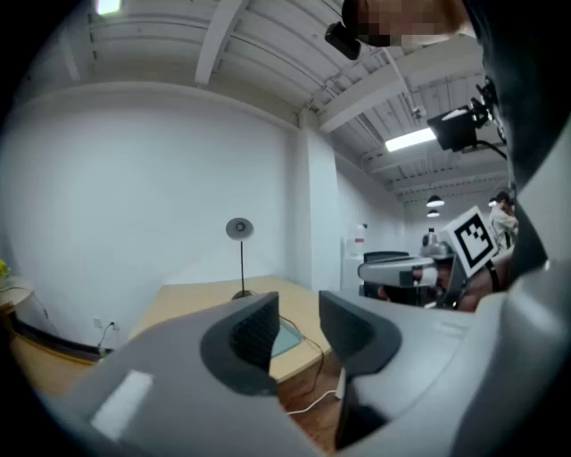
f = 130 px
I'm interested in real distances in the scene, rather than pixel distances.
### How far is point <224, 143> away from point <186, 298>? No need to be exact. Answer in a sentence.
The segment joining point <224, 143> and point <186, 298> has a length of 1249 mm.

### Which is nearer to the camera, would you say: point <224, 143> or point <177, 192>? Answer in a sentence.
In the comparison between point <224, 143> and point <177, 192>, the closer to the camera is point <177, 192>.

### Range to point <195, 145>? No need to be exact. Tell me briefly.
Point <195, 145> is at a depth of 907 mm.

